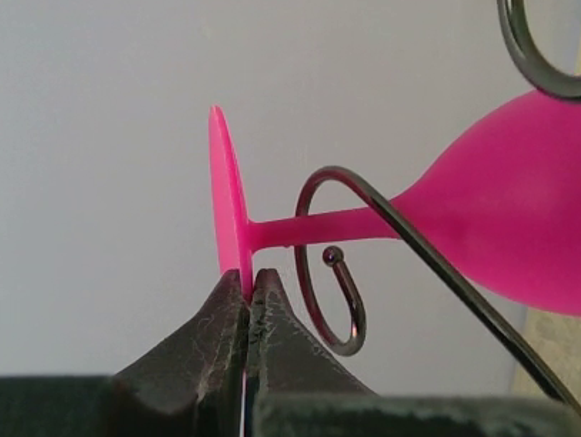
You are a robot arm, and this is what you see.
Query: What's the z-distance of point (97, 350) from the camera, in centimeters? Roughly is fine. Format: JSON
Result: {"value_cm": 40}
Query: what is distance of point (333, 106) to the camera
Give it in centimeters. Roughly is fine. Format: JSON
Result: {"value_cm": 40}
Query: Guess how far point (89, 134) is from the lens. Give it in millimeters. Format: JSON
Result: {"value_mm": 347}
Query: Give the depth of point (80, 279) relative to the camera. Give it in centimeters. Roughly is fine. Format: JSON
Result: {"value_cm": 38}
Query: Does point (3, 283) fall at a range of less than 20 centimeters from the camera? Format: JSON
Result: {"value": false}
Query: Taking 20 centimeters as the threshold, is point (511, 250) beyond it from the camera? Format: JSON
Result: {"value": false}
